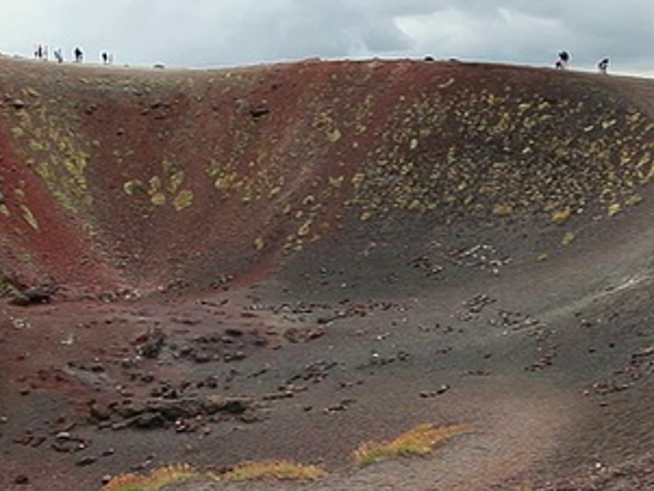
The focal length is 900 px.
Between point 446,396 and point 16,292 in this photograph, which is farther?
point 16,292

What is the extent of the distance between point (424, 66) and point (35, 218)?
2396cm

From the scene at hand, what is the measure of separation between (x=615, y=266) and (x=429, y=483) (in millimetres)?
17556

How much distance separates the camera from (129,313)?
33434 mm

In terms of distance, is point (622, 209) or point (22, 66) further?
point (22, 66)

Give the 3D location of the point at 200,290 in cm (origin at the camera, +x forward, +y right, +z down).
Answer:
(3963, -551, 197)

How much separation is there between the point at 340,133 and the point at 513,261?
1642 centimetres

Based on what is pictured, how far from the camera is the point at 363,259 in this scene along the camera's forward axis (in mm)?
39744

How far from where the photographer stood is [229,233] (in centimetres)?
4455

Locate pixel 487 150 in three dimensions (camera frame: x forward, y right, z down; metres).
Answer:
(45.29, 8.18, -4.80)

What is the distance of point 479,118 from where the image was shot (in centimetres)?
4782

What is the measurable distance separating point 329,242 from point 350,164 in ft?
22.8

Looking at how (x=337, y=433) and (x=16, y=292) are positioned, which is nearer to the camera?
(x=337, y=433)

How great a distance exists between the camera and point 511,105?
47942 mm

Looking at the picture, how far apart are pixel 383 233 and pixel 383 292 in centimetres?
530

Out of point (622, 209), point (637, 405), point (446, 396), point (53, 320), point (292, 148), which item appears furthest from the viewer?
point (292, 148)

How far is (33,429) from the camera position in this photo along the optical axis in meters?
24.1

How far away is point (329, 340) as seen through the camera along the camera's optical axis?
30920mm

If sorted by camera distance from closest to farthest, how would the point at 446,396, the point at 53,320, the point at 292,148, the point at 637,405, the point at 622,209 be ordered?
1. the point at 637,405
2. the point at 446,396
3. the point at 53,320
4. the point at 622,209
5. the point at 292,148

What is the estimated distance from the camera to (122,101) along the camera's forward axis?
53913 mm

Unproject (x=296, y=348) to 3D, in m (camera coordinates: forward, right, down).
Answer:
(30.40, -1.02, 3.51)

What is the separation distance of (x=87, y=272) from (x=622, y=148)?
2537 centimetres

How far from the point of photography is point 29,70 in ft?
178
